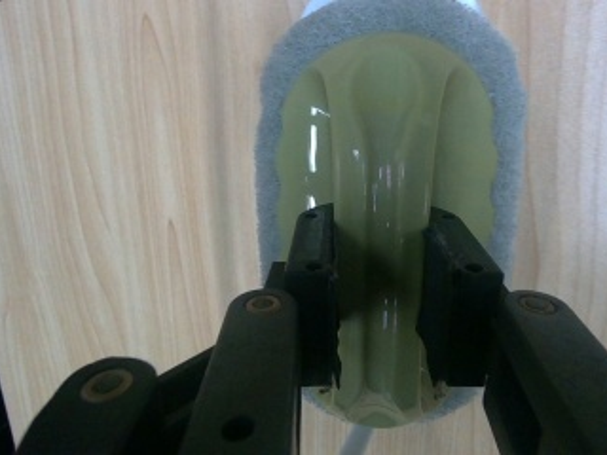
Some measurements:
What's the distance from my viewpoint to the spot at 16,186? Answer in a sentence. From where the picture was taken, the spot at 16,186 is about 27.2 cm away.
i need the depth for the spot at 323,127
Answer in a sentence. The z-distance from the camera to the spot at 323,127 is 10.4 cm.
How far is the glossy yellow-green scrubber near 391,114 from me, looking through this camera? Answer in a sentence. Seen from the camera, the glossy yellow-green scrubber near 391,114 lies at a depth of 9.2 cm.
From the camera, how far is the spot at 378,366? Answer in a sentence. Seen from the camera, the spot at 378,366 lies at a depth of 10.0 cm.
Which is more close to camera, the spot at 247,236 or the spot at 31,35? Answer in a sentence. Of the spot at 31,35 and the spot at 247,236, the one nearer the lens is the spot at 247,236.
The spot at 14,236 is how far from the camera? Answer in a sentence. The picture puts the spot at 14,236 at a depth of 28.6 cm.
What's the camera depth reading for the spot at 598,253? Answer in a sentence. From the lens, the spot at 598,253 is about 13.8 cm away.
